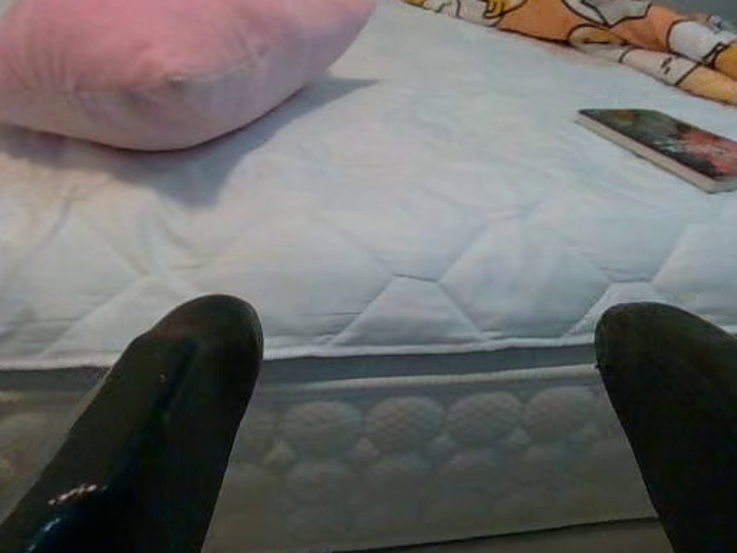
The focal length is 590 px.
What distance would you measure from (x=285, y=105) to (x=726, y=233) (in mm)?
474

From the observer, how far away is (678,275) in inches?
20.35

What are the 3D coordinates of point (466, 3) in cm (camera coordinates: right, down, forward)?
(19.5, -54.7, 116.3)

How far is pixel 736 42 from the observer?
860 millimetres

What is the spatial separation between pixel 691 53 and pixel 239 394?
1018 millimetres

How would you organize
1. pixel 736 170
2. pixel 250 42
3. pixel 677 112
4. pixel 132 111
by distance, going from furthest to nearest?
pixel 677 112 → pixel 736 170 → pixel 250 42 → pixel 132 111

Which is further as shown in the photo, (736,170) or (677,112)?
(677,112)

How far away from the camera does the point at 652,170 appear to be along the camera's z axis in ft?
2.05

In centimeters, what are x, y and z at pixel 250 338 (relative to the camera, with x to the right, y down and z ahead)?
(-1.9, 1.0, 9.8)

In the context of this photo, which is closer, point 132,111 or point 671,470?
point 671,470

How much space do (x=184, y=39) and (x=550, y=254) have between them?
1.128 ft

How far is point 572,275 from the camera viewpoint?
0.50 metres

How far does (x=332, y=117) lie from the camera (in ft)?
2.16

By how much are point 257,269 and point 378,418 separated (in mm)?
154

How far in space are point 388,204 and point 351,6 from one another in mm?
292

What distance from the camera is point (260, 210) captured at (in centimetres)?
49.4

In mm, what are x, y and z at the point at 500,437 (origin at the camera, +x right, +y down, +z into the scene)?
(115, 140, 511)

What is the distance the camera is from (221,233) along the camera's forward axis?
0.47 metres

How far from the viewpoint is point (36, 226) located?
0.45 m

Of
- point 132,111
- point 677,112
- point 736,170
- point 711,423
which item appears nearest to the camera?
point 711,423

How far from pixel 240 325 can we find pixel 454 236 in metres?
0.42

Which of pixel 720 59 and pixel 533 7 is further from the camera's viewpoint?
pixel 533 7

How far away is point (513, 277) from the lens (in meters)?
0.49
